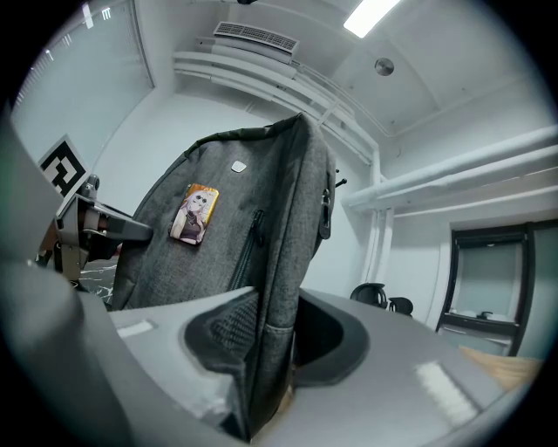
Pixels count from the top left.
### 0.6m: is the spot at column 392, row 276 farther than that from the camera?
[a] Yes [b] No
a

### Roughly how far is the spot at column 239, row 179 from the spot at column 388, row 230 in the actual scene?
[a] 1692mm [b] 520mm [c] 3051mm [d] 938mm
a

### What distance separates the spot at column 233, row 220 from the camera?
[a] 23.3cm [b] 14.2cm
b

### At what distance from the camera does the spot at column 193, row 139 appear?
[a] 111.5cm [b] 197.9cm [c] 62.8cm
a

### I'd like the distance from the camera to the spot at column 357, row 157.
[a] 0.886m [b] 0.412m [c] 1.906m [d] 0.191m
c

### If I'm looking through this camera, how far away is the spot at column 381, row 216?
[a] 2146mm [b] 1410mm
b

